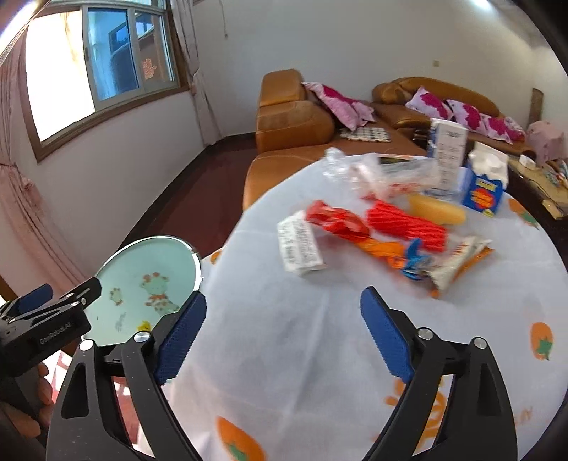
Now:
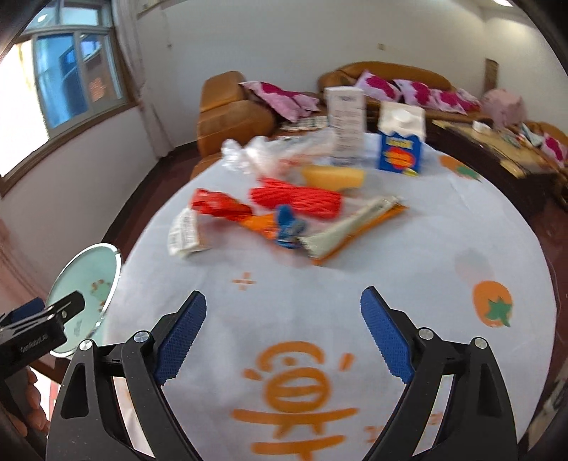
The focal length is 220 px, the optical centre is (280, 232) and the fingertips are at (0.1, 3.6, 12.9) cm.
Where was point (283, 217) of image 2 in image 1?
[412, 248]
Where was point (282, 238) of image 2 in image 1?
[409, 269]
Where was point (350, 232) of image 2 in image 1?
[459, 270]
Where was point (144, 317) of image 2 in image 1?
[261, 339]
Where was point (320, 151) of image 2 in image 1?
[429, 183]
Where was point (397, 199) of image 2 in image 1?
[487, 241]
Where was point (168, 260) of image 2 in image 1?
[280, 276]
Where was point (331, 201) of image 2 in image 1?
[441, 236]
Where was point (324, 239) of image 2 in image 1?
[447, 276]
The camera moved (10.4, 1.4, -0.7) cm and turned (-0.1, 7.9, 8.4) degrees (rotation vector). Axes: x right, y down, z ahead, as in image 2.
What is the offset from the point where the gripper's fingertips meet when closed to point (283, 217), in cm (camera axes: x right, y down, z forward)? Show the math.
In image 1: (412, 248)
Lens distortion: too large to triangulate
Estimated depth ≈ 21.2 cm
Right of the camera = (x - centre x) * depth / focal length = (283 - 280) * 21.2 / 220 = 0.3 cm
Down from the camera = (y - centre y) * depth / focal length = (217 - 232) * 21.2 / 220 = -1.4 cm
From the fingertips = (right, down, depth) - fingertips = (0.3, -1.4, 21.2) - (0.1, 3.6, 12.9) = (0.2, -5.0, 8.3) cm
Would the fingertips close on that exact spot? no
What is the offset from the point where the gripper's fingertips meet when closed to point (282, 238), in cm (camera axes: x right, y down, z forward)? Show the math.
In image 1: (409, 269)
Lens distortion: too large to triangulate
Estimated depth ≈ 21.1 cm
Right of the camera = (x - centre x) * depth / focal length = (282 - 280) * 21.1 / 220 = 0.2 cm
Down from the camera = (y - centre y) * depth / focal length = (238 - 232) * 21.1 / 220 = 0.6 cm
From the fingertips = (right, down, depth) - fingertips = (0.2, 0.6, 21.1) - (0.1, 3.6, 12.9) = (0.1, -3.0, 8.2) cm
Would the fingertips close on that exact spot? no
